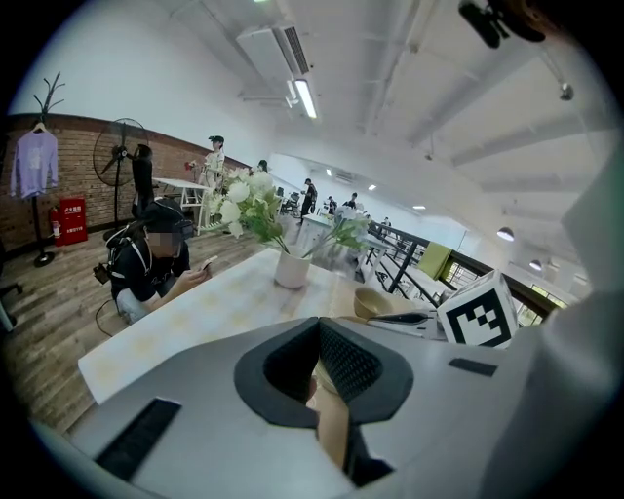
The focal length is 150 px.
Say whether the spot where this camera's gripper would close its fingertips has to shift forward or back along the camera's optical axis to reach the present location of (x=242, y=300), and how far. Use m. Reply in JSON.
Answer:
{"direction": "forward", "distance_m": 0.160}

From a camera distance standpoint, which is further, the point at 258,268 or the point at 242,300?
the point at 258,268

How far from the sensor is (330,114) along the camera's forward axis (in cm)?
298.8

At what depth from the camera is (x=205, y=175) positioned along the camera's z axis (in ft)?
5.89

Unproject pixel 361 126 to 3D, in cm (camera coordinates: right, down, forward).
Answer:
(120.0, -314.7, 309.0)

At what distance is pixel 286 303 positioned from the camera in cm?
31.0

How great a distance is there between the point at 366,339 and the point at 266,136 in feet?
15.88

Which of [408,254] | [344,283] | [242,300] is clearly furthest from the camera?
[408,254]

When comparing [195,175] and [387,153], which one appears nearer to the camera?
[195,175]

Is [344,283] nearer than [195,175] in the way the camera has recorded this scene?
Yes

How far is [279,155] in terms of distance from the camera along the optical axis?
436.6 centimetres

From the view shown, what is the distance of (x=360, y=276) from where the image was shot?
2.51 meters

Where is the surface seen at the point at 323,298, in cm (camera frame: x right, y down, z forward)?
(2.2, 13.5, 37.2)

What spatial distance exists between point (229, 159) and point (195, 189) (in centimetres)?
163.0

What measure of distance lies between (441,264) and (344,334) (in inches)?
48.97

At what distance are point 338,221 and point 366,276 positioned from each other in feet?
7.28

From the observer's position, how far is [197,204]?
1.72 meters

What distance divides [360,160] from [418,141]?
62.10 inches

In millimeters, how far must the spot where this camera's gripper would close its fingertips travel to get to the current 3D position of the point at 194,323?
222

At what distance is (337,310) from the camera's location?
1.130 feet

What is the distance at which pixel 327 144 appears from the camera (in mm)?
3585

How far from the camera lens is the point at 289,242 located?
308.3 centimetres

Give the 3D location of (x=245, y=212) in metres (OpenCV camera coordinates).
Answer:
(-0.119, -0.059, 0.235)

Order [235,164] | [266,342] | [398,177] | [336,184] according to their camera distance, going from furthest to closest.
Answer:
[336,184] > [398,177] > [235,164] > [266,342]

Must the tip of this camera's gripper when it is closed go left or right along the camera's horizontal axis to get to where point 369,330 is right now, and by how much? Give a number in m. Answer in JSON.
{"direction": "right", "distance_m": 0.026}

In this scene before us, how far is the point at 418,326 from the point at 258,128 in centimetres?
453.6

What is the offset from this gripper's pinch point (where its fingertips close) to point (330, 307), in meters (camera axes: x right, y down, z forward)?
(0.029, 0.095, 0.235)
